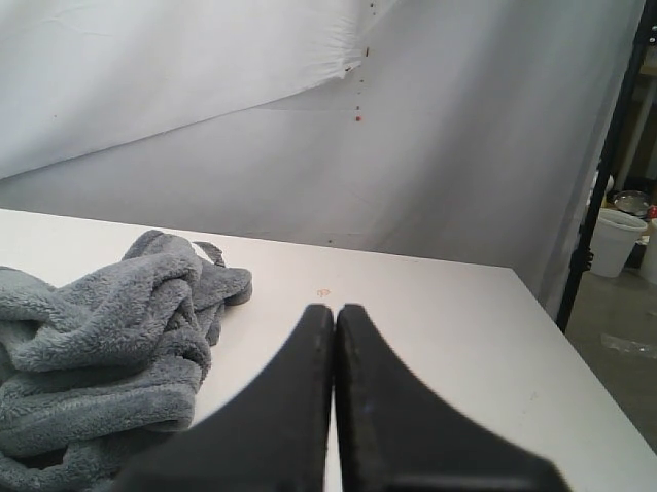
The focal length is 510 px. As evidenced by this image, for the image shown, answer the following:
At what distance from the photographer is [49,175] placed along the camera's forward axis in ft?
3.193

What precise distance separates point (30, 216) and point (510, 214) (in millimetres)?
856

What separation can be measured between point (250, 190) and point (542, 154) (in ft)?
1.909

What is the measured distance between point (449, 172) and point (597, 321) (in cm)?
183.8

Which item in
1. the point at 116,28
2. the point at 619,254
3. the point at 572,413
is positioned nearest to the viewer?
the point at 572,413

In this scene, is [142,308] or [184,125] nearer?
[142,308]

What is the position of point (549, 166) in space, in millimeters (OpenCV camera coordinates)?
(438, -159, 1008)

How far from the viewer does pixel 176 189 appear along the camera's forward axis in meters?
1.006

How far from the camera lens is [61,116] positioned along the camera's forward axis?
92.8 centimetres

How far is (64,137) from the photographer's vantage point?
945mm

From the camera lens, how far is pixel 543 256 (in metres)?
1.094

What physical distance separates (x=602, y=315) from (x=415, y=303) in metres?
2.300

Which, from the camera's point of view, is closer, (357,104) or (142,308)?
(142,308)

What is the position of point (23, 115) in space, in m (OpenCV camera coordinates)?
(-0.556, -0.238, 0.924)

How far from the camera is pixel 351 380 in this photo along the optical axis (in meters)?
0.084

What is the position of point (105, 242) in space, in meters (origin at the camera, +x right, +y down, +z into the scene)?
(-0.274, -0.005, 0.628)

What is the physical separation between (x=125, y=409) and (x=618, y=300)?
2926 mm

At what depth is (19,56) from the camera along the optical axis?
89.6 cm

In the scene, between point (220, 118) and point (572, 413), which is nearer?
point (572, 413)

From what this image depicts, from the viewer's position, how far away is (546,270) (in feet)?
3.647

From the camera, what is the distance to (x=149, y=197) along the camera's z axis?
3.298ft

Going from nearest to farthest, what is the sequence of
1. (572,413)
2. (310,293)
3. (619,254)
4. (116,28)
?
1. (572,413)
2. (310,293)
3. (116,28)
4. (619,254)

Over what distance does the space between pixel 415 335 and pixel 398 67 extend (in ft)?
1.935
